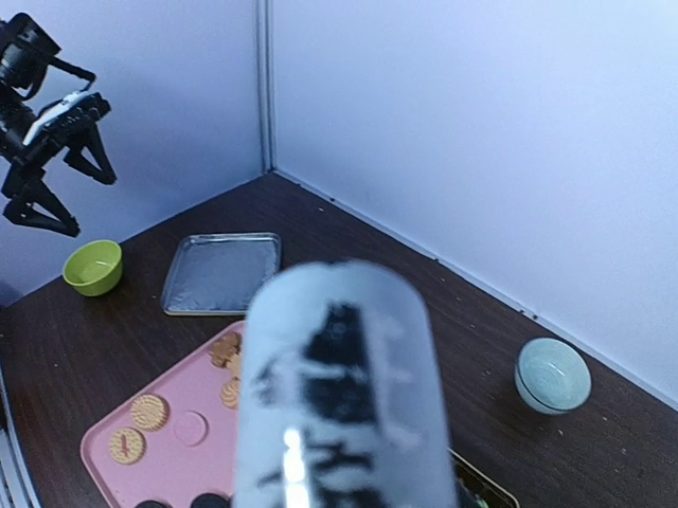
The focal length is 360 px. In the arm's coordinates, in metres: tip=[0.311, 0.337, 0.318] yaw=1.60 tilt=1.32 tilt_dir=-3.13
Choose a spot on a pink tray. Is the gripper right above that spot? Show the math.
Pink tray: pixel (173, 473)
Going straight down, the gripper lands: below the image
Error right in the image ≈ -0.178 m
Error up in the image ≈ 0.059 m
Image right, in the arm's axes = (cos(yaw), sin(yaw)) = (cos(1.60), sin(1.60)) = (-0.029, 1.000)
Image up, in the arm's axes = (-sin(yaw), cos(yaw)) = (-1.000, -0.029)
Move = error right × image right + error up × image up = -0.178 × (-0.029, 1.000) + 0.059 × (-1.000, -0.029) = (-0.054, -0.180) m
Goal = tip + move = (0.311, 0.337) + (-0.054, -0.180) = (0.257, 0.157) m
Length of the move = √((-0.054)² + (-0.180)²) = 0.188 m
Lined up (within 0.02 m)? 0.188 ≥ 0.02, so no
